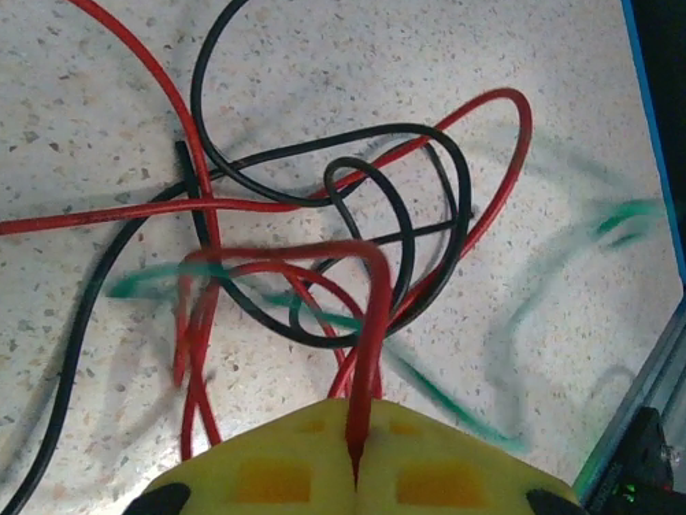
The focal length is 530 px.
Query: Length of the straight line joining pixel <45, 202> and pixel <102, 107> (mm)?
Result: approx. 30 mm
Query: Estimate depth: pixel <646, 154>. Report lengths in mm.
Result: approx. 466 mm
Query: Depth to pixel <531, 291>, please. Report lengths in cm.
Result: approx. 30.0 cm
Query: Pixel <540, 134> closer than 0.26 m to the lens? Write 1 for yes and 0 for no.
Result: 0
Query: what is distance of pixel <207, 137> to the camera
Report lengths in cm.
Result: approx. 15.9 cm
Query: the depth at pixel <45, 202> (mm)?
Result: approx. 133 mm
